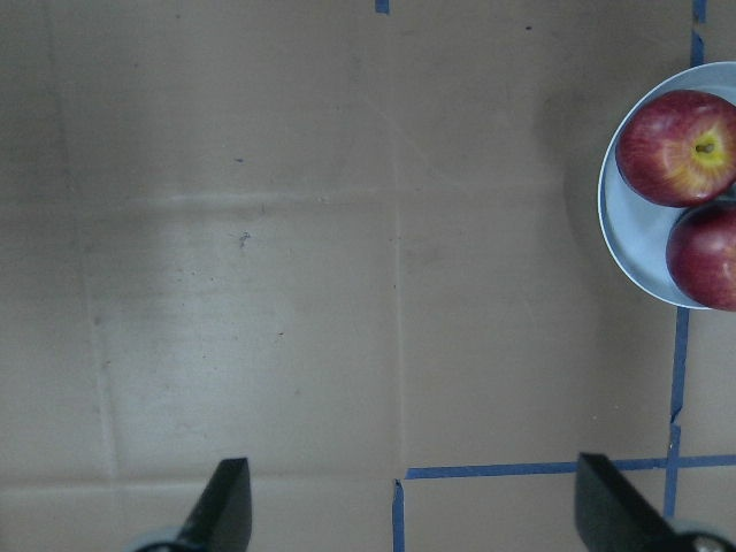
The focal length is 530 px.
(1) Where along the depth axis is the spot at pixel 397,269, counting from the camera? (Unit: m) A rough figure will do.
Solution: Measured from the camera, the spot at pixel 397,269 is 0.43 metres away.
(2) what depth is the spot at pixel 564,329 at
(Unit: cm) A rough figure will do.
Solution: The camera is separated from the spot at pixel 564,329 by 43 centimetres.
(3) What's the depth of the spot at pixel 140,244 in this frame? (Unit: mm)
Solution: In camera coordinates, the spot at pixel 140,244 has a depth of 421 millimetres.
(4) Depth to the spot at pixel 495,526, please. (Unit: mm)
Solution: From the lens, the spot at pixel 495,526 is about 463 millimetres away.
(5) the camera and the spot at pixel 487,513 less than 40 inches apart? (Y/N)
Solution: Y
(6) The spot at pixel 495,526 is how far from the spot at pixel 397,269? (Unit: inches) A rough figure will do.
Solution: The vector from the spot at pixel 397,269 to the spot at pixel 495,526 has a length of 10 inches.
